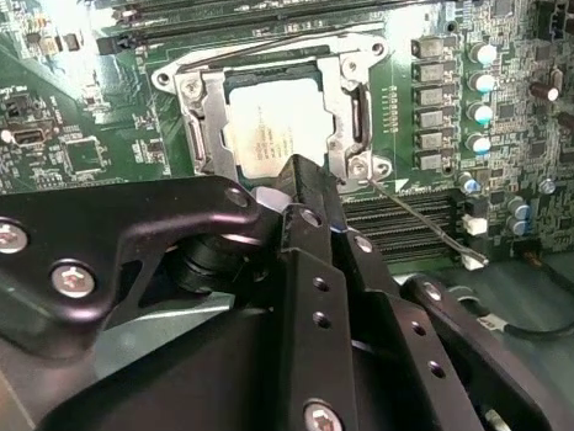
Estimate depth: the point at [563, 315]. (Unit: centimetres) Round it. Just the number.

23

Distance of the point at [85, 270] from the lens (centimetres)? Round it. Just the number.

7

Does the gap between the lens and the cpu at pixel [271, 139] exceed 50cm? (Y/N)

N

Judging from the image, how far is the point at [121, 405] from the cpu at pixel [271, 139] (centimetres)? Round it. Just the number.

17

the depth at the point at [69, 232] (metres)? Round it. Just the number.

0.08

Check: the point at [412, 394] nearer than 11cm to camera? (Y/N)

Y

